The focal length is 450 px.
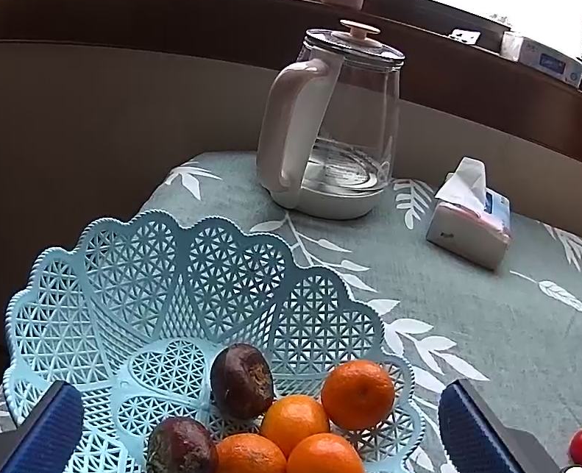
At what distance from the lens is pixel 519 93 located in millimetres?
632

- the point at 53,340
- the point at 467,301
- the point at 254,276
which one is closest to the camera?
the point at 53,340

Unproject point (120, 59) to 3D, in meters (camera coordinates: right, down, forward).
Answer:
(-0.265, -0.285, 0.643)

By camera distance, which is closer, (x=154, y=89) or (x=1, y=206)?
(x=154, y=89)

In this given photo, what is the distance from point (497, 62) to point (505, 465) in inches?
26.90

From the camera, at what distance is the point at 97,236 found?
0.781ft

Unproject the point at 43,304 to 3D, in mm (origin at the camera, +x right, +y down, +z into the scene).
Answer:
(-122, 33, 199)

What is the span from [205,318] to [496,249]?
337mm

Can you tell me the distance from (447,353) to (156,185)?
558 millimetres

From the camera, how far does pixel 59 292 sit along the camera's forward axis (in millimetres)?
212

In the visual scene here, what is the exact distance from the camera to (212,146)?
699 millimetres

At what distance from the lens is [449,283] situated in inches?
16.60

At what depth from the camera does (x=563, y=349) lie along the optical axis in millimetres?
370

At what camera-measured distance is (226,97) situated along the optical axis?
0.664 m

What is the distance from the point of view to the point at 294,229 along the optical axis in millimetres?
446

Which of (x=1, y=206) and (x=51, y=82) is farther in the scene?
(x=1, y=206)

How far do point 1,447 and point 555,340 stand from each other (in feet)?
1.464

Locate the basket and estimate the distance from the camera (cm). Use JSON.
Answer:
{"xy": [145, 293], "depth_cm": 26.8}
